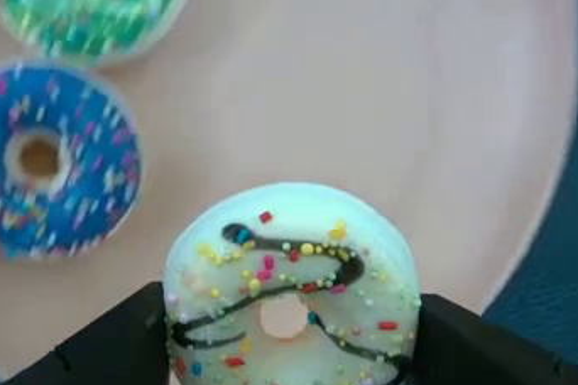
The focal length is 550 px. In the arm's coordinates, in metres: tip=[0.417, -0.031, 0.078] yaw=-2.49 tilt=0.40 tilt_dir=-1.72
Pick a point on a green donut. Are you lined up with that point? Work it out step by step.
Green donut: at (90, 16)
Going straight down, the gripper lands at: (293, 310)
Offset right in the picture ≈ -0.037 m
Offset up in the picture ≈ 0.064 m
Picture right, in the arm's axes = (cos(yaw), sin(yaw)) = (cos(-2.49), sin(-2.49)) = (-0.795, -0.606)
Picture up, in the arm's axes = (-sin(yaw), cos(yaw)) = (0.606, -0.795)
Move = offset right × picture right + offset up × picture up = -0.037 × (-0.795, -0.606) + 0.064 × (0.606, -0.795) = (0.068, -0.028) m
New position = tip + move = (0.417, -0.031) + (0.068, -0.028) = (0.485, -0.059) m
Distance to move = √(0.068² + (-0.028)²) = 0.074 m
Lined up (within 0.02 m)? 0.074 ≥ 0.02, so no
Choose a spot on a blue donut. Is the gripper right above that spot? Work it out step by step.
Blue donut: at (44, 203)
Going straight down, the gripper lands at: (293, 310)
Offset right in the picture ≈ -0.048 m
Offset up in the picture ≈ 0.021 m
Picture right, in the arm's axes = (cos(yaw), sin(yaw)) = (cos(-2.49), sin(-2.49)) = (-0.795, -0.606)
Picture up, in the arm's axes = (-sin(yaw), cos(yaw)) = (0.606, -0.795)
Move = offset right × picture right + offset up × picture up = -0.048 × (-0.795, -0.606) + 0.021 × (0.606, -0.795) = (0.051, 0.012) m
New position = tip + move = (0.417, -0.031) + (0.051, 0.012) = (0.468, -0.019) m
Distance to move = √(0.051² + 0.012²) = 0.052 m
Lined up (within 0.02 m)? 0.052 ≥ 0.02, so no
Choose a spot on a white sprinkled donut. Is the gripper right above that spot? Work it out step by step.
White sprinkled donut: at (289, 240)
Going straight down, the gripper lands at: (293, 310)
Offset right in the picture ≈ -0.009 m
Offset up in the picture ≈ 0.017 m
Picture right, in the arm's axes = (cos(yaw), sin(yaw)) = (cos(-2.49), sin(-2.49)) = (-0.795, -0.606)
Picture up, in the arm's axes = (-sin(yaw), cos(yaw)) = (0.606, -0.795)
Move = offset right × picture right + offset up × picture up = -0.009 × (-0.795, -0.606) + 0.017 × (0.606, -0.795) = (0.017, -0.008) m
New position = tip + move = (0.417, -0.031) + (0.017, -0.008) = (0.434, -0.039) m
Distance to move = √(0.017² + (-0.008)²) = 0.019 m
Lined up (within 0.02 m)? 0.019 < 0.02, so yes
